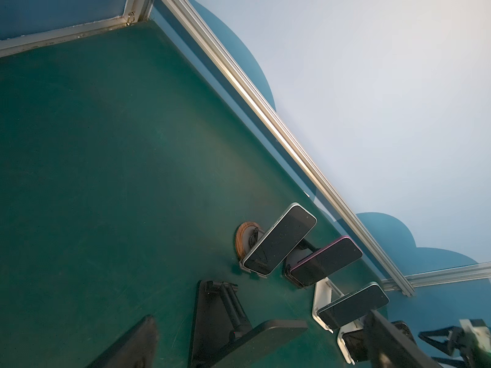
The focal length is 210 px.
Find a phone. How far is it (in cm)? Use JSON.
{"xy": [296, 221], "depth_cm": 35.1}
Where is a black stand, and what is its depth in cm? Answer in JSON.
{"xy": [237, 338], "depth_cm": 22.9}
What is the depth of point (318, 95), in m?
0.471
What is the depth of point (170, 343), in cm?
25.9
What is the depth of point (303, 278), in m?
0.449
